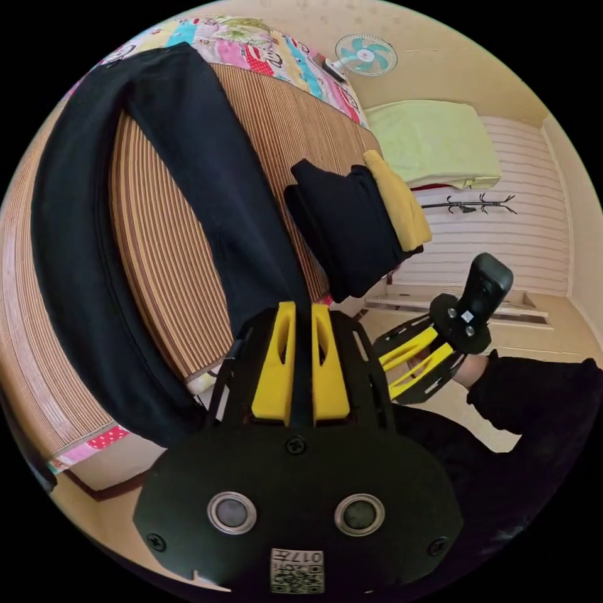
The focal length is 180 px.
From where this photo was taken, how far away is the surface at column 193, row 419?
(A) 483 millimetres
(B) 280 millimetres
(B) 280 millimetres
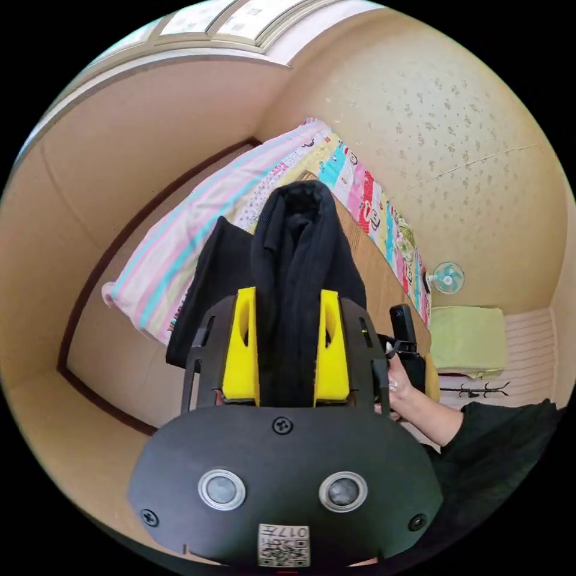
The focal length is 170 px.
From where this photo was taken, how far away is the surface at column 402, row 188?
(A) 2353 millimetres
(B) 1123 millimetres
(B) 1123 millimetres
